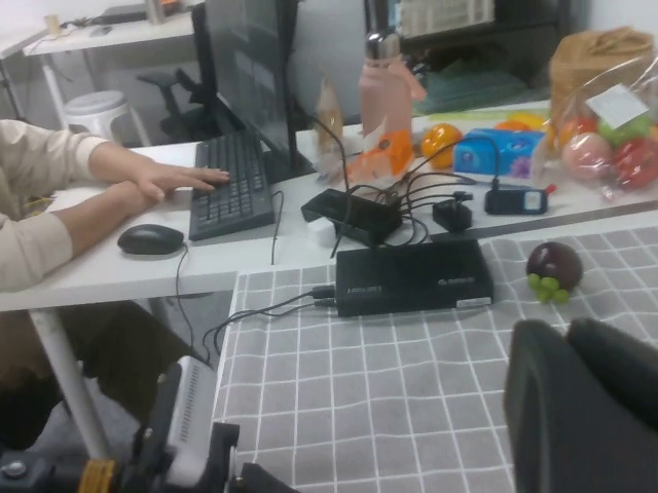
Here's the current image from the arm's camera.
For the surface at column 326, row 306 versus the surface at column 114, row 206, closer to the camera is the surface at column 326, row 306.
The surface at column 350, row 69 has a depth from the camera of 2.8 m.
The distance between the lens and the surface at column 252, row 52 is 1.2 m.
